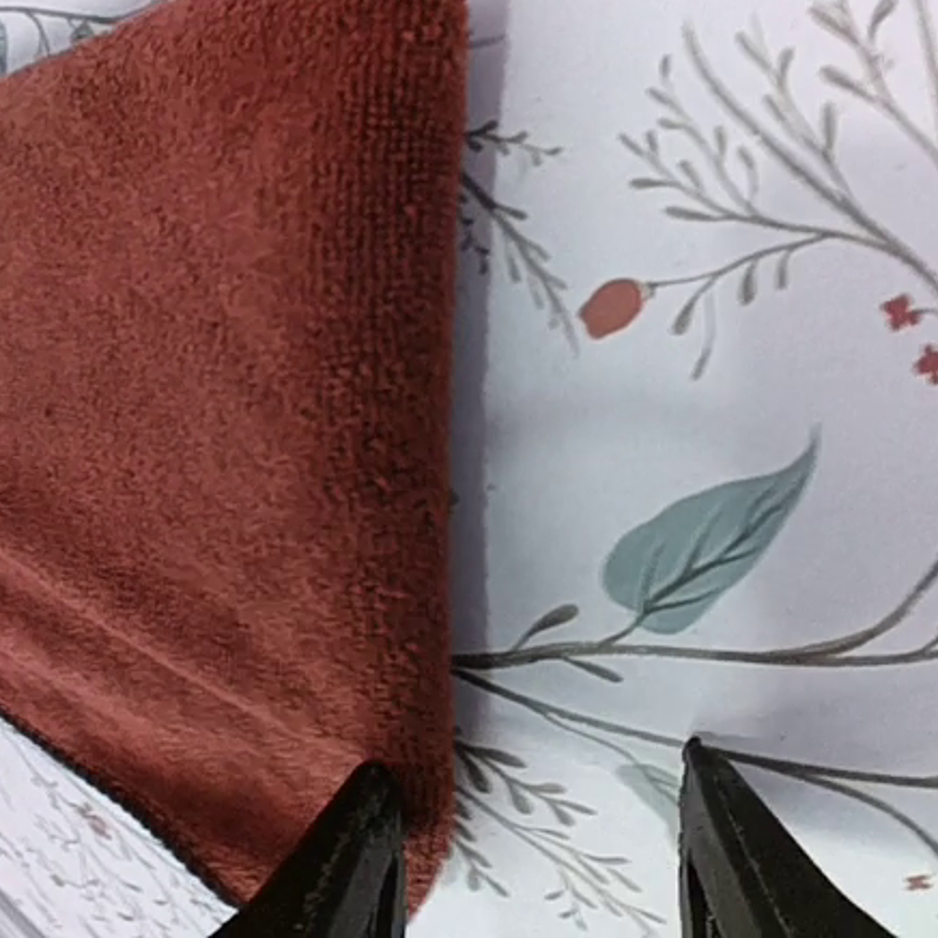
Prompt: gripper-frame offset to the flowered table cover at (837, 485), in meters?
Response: right 0.034, up 0.046, forward 0.006

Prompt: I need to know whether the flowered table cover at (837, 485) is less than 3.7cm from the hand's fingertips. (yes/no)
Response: No

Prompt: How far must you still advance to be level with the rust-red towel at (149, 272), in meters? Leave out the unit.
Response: 0.035

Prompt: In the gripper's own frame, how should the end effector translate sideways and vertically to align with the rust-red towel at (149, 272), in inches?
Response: left 2.3, up 2.6

